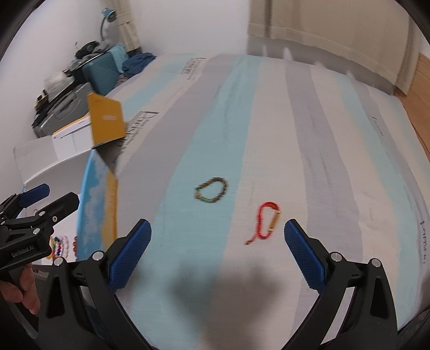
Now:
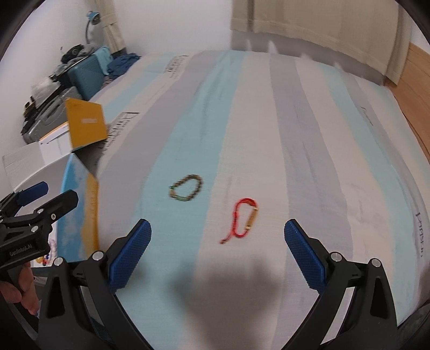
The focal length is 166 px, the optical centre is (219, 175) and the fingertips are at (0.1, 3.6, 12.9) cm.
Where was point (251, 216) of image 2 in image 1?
[274, 219]
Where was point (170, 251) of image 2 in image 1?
[196, 251]
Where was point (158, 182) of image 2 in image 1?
[182, 184]
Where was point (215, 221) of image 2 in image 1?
[240, 223]
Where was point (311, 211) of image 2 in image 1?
[327, 216]
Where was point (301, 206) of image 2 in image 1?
[318, 211]
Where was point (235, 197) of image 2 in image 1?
[259, 201]
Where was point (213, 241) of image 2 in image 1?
[238, 242]
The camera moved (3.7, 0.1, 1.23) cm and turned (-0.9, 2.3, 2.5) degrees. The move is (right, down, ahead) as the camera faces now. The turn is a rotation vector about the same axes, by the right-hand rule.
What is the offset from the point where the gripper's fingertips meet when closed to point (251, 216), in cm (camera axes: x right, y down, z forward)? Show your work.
Match in image 1: (274, 219)
Lens distortion: too large to triangulate
Depth ≈ 27.7 cm
Right of the camera ≈ 5.5 cm
Down from the camera ≈ 7.1 cm
Offset = (right, down, depth) − fingertips = (5.5, 7.1, 27.7) − (0.1, 3.6, 12.9) = (5.4, 3.5, 14.8) cm
If I closed now, would that point be between the fingertips? no
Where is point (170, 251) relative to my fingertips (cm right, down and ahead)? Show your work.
Match in image 1: (196, 251)
Lens distortion: too large to triangulate
Depth ≈ 25.2 cm
Right of the camera ≈ -8.3 cm
Down from the camera ≈ 12.8 cm
Offset = (right, down, depth) − fingertips = (-8.3, 12.8, 25.2) − (0.1, 3.6, 12.9) = (-8.4, 9.2, 12.3) cm
If I closed now, would that point be between the fingertips? no
